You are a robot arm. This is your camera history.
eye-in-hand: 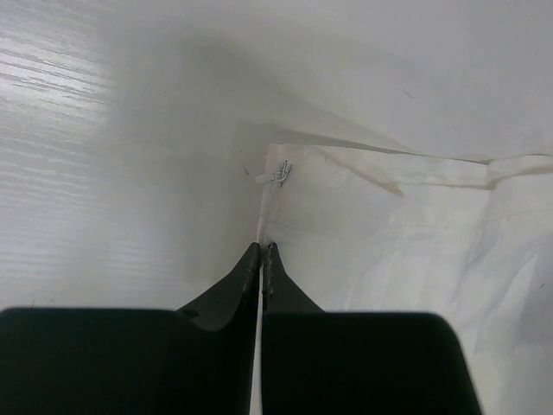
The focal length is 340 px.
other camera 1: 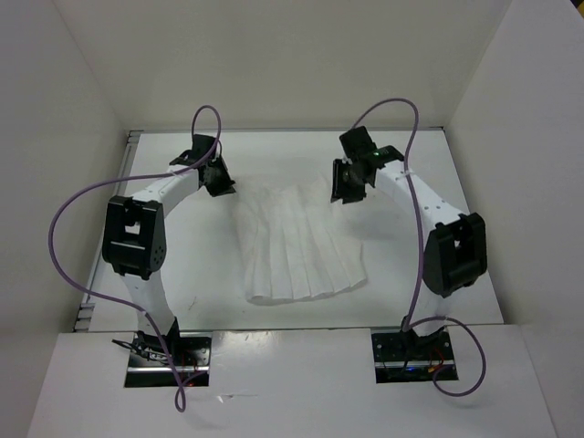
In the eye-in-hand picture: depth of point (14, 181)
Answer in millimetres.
158 millimetres.
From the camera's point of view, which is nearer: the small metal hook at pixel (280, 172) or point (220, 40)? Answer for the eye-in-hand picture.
Going with point (220, 40).
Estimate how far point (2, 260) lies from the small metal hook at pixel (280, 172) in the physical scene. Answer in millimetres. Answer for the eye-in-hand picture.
I'd say 152 millimetres.
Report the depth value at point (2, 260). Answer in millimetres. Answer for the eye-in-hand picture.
Roughly 167 millimetres.
